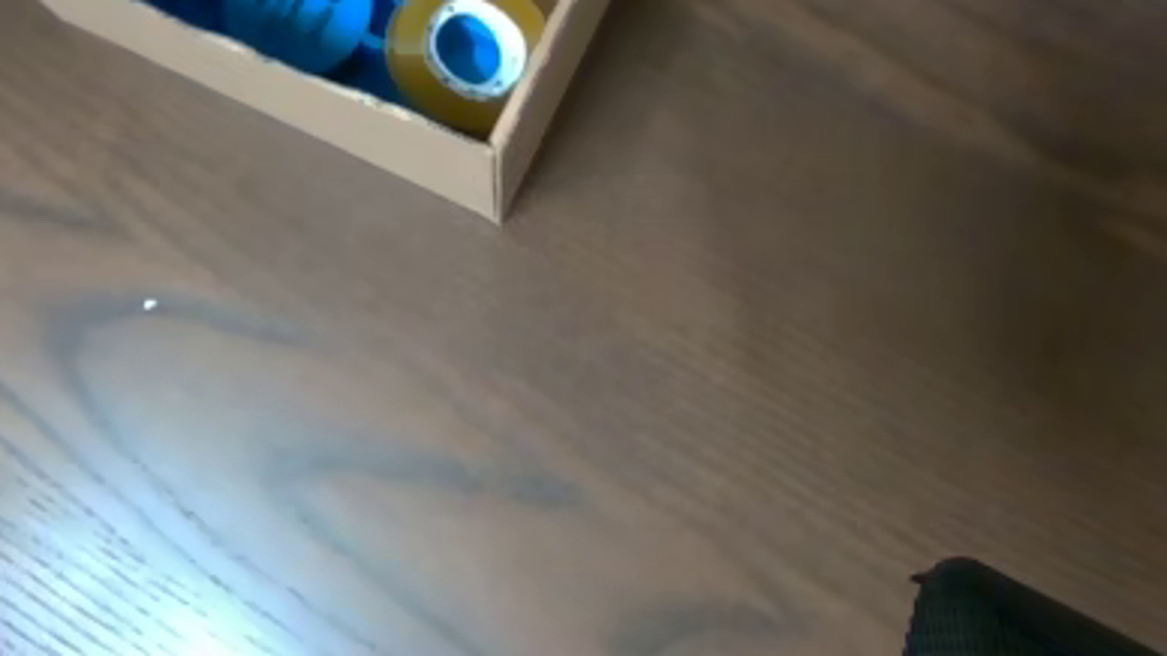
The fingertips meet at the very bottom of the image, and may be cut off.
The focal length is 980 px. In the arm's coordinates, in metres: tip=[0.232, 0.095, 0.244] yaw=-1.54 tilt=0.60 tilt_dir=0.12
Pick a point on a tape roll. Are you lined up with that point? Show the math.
Tape roll: pixel (464, 31)
Where the gripper would land if lowered straight down: (483, 499)
Error right in the image ≈ -0.006 m
Error up in the image ≈ 0.159 m
Image right, in the arm's axes = (cos(yaw), sin(yaw)) = (cos(-1.54), sin(-1.54)) = (0.031, -1.000)
Image up, in the arm's axes = (-sin(yaw), cos(yaw)) = (1.000, 0.031)
Move = error right × image right + error up × image up = -0.006 × (0.031, -1.000) + 0.159 × (1.000, 0.031) = (0.159, 0.011) m
New position = tip + move = (0.232, 0.095) + (0.159, 0.011) = (0.391, 0.106) m
Distance to move = √(0.159² + 0.011²) = 0.159 m
Lined up (within 0.02 m)? 0.159 ≥ 0.02, so no
